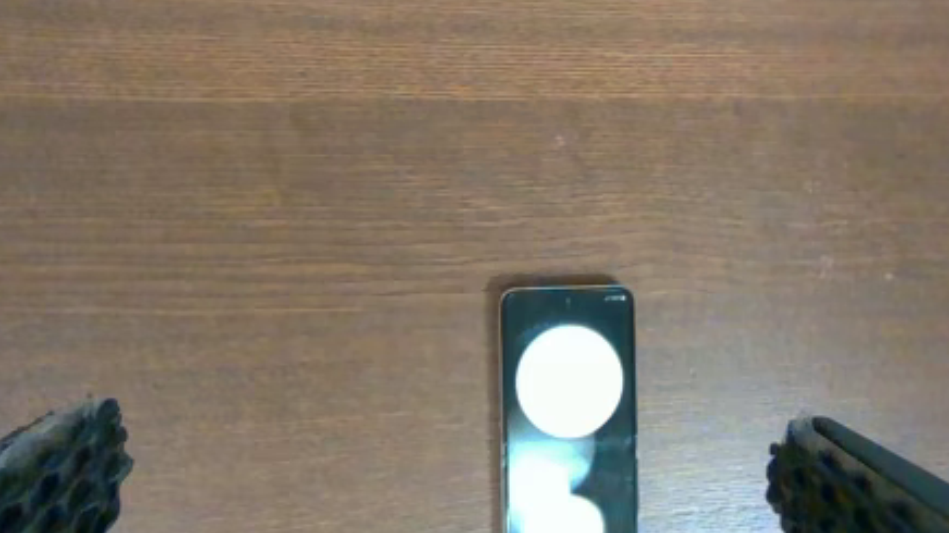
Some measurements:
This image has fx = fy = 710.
Question: Project the fingertip-to-phone at (567,325) vector onto the approach axis: how long is it? Spell it out.
Answer: Nine inches.

Question: Which direction, left or right, aligns the end effector with the phone at (567,325)?
Answer: Right.

